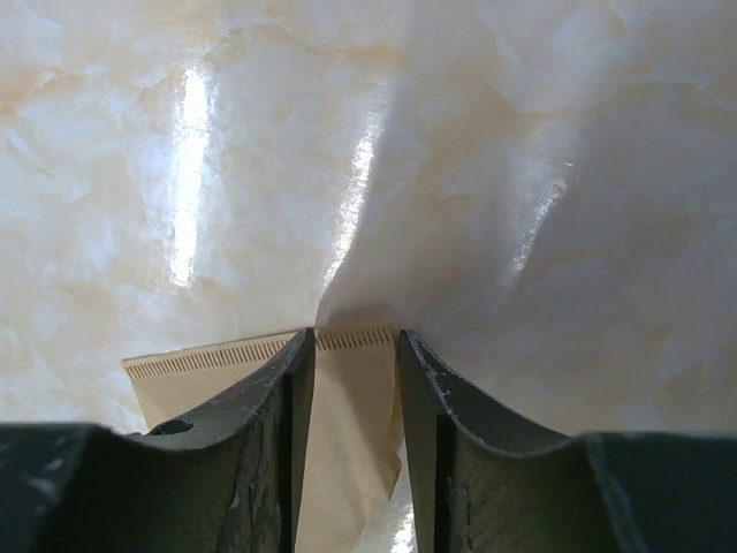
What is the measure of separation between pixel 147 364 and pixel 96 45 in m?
0.11

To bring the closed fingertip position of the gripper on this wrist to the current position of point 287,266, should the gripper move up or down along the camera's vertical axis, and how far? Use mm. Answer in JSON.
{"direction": "up", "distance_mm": 25}

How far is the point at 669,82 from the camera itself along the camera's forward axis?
0.355 ft

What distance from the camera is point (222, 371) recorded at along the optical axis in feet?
0.57

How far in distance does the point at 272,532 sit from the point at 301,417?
3.3 cm

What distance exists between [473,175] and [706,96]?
2.26 inches

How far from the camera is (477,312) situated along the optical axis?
0.14 meters

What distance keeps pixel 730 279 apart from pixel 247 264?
0.14 metres

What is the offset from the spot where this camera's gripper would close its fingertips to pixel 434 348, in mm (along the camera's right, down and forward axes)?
(26, 2, 1)

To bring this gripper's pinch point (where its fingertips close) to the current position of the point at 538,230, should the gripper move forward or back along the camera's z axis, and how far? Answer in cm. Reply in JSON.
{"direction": "back", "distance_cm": 2.1}

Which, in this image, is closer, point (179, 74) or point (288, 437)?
point (288, 437)

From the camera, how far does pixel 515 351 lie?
0.475 feet

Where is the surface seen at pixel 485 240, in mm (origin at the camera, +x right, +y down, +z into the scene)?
(34, -12, 133)

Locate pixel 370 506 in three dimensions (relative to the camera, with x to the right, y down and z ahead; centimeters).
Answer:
(0.1, 9.3, 18.6)

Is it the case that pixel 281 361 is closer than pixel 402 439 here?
Yes

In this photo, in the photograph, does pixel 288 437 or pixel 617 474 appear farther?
pixel 288 437

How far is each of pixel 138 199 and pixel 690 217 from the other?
0.546 feet

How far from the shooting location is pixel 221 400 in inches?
3.49

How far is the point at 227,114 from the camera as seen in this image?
13.3cm

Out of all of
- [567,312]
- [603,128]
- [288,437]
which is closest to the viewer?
[288,437]

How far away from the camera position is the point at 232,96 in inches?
5.15

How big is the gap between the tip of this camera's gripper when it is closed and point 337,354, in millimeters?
13

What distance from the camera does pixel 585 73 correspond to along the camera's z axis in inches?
4.37

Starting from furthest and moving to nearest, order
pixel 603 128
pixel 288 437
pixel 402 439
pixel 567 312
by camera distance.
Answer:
1. pixel 402 439
2. pixel 567 312
3. pixel 603 128
4. pixel 288 437

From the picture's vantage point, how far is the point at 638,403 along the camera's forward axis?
0.14m

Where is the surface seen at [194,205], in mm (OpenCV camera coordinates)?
(-57, -25, 147)

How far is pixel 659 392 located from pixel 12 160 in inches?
9.01
